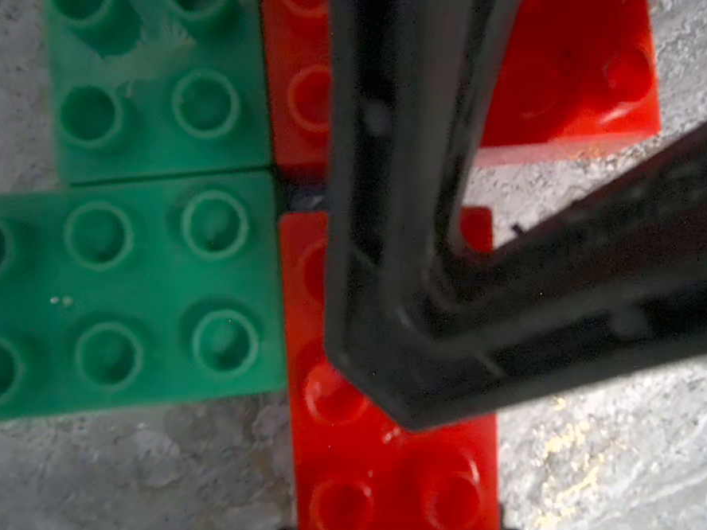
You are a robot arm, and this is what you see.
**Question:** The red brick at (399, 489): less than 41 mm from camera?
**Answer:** No.

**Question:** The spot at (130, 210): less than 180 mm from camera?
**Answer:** Yes.

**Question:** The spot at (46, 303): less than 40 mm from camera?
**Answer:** No.

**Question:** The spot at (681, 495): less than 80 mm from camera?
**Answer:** No.

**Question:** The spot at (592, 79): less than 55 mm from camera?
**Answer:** No.

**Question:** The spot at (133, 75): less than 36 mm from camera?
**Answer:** No.

